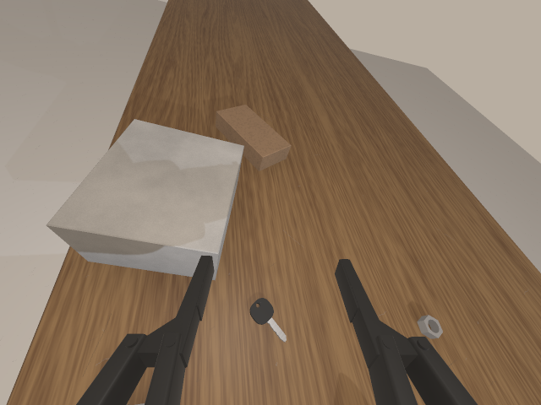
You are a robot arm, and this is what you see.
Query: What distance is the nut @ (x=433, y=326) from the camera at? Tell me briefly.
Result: Looking through the camera, the nut @ (x=433, y=326) is about 0.241 meters away.
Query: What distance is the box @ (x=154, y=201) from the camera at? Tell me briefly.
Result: Looking through the camera, the box @ (x=154, y=201) is about 0.176 meters away.
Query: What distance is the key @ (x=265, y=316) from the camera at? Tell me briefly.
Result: Looking through the camera, the key @ (x=265, y=316) is about 0.206 meters away.
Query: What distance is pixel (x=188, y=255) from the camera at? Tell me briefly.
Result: Looking through the camera, pixel (x=188, y=255) is about 0.170 meters away.
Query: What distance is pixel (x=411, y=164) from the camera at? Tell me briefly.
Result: Looking through the camera, pixel (x=411, y=164) is about 0.438 meters away.
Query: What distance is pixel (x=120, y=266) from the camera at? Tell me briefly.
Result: Looking through the camera, pixel (x=120, y=266) is about 0.204 meters away.
